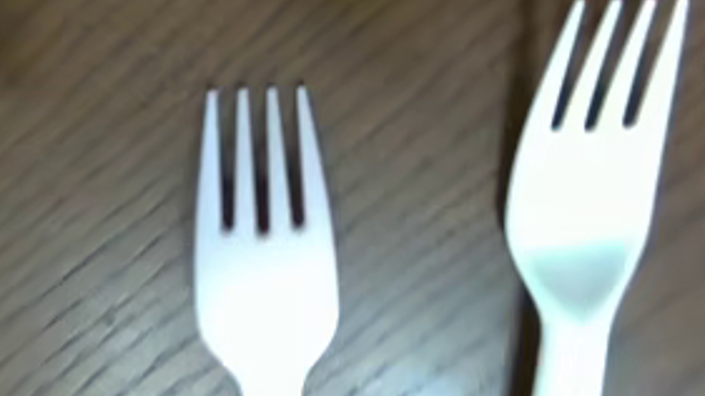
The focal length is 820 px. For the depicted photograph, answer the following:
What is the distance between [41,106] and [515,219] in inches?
3.39

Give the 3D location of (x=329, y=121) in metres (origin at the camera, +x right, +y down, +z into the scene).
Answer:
(-0.004, -0.013, 0.146)

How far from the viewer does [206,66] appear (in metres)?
0.140

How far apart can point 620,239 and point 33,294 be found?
4.27 inches

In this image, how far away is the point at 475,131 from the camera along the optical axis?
5.92 inches

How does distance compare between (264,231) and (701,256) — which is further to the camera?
(701,256)

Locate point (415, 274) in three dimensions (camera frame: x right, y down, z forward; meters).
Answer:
(0.011, 0.015, 0.158)

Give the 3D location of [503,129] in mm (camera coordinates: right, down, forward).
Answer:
(26, -12, 151)

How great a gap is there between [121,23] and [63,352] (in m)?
0.065

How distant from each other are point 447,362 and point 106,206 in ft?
0.240

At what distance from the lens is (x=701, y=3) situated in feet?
0.488

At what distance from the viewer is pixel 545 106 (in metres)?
0.147

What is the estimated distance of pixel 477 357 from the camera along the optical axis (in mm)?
165

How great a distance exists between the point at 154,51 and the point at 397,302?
6.5 cm

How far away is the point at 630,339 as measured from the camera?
0.168 m

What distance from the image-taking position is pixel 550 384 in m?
0.164

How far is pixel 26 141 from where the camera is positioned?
13.9cm

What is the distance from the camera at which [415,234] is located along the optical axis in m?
0.155

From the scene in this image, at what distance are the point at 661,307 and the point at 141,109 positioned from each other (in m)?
0.105
